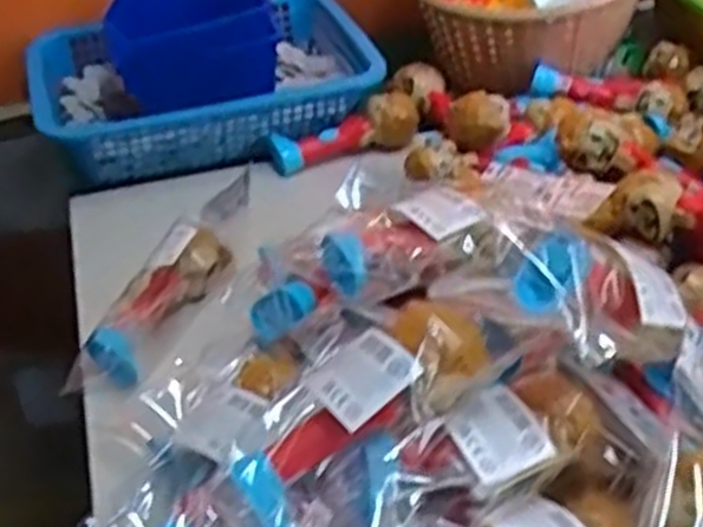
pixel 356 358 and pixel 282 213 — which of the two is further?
pixel 282 213

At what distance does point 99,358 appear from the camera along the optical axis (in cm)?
56.3

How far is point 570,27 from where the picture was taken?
0.775 metres

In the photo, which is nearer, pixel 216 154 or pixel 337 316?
pixel 337 316

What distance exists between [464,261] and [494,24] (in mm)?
343

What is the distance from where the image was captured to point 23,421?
123.7cm

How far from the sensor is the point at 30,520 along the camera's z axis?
4.548ft

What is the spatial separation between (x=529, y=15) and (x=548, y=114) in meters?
0.080

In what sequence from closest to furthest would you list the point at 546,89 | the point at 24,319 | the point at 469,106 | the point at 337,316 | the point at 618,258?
the point at 618,258
the point at 337,316
the point at 469,106
the point at 546,89
the point at 24,319

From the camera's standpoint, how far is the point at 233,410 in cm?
48.2

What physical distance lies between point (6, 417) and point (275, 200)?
0.658 meters

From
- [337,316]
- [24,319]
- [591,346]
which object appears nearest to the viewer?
[591,346]

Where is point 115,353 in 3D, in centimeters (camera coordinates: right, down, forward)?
(-14.4, 5.5, 56.4)

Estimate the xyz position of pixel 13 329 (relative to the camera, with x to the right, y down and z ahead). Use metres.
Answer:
(-0.496, 0.096, 1.355)

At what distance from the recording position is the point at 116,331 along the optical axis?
0.557 m

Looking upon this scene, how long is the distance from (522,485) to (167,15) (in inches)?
22.52

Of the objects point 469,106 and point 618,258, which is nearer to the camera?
point 618,258

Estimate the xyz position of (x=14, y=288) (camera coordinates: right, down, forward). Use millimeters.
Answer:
(-484, 36, 1327)

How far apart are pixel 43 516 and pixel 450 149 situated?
98.4cm

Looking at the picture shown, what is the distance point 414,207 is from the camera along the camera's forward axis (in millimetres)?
520

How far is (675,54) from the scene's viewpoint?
0.820 m

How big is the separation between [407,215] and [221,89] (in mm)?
319

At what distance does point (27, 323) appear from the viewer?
4.427 ft
